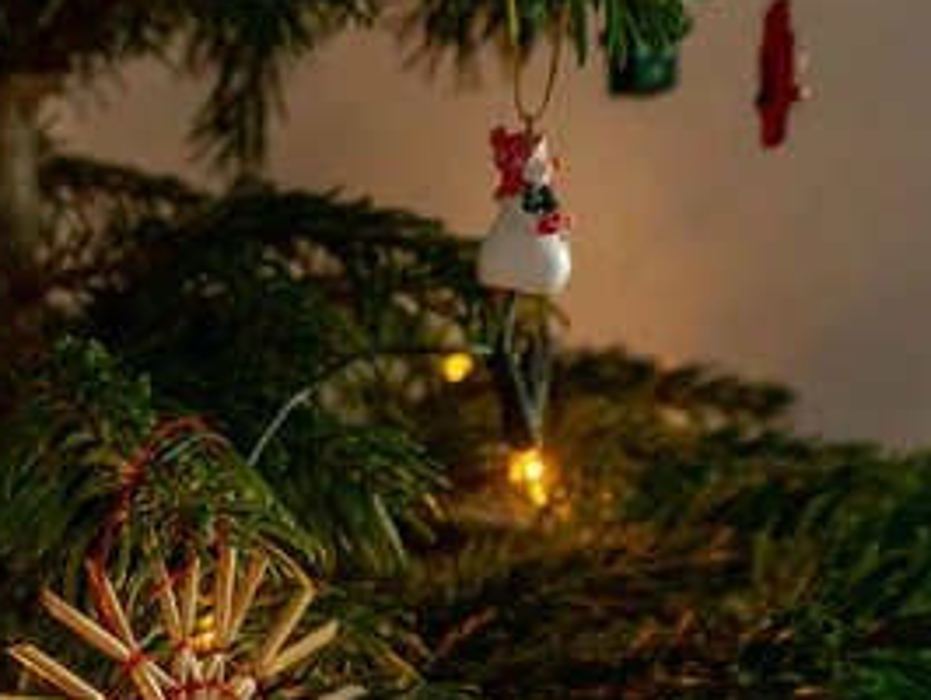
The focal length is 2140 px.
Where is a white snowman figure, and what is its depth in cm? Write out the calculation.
Pixel: (526, 222)
Endpoints: (523, 134), (530, 292)
Apparent span = sqrt((530 - 523)^2 + (292 - 134)^2) = 158 px
Physical span: about 3.1 cm
Depth = focal length * physical span / apparent span = 2140 * 3.1 / 158 = 42.0 cm
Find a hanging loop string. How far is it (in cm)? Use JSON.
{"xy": [519, 47], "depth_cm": 43.2}
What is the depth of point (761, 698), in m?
0.376
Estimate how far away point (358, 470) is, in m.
0.425
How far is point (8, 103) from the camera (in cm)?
50.8
